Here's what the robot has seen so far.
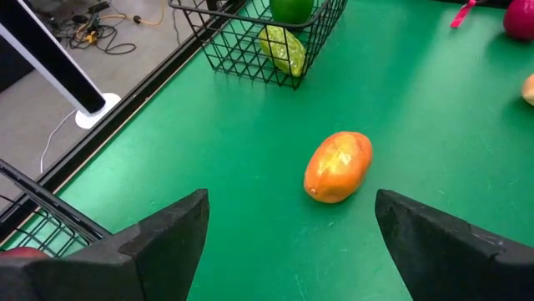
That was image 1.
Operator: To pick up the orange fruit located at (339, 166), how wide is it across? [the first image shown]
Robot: 2.3 inches
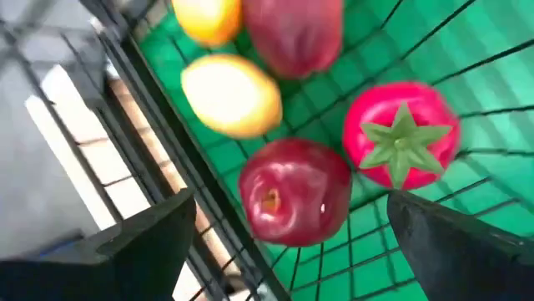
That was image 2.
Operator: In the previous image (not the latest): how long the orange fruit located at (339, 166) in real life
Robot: 3.3 inches
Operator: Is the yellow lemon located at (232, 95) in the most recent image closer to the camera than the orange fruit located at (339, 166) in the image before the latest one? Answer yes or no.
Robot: yes
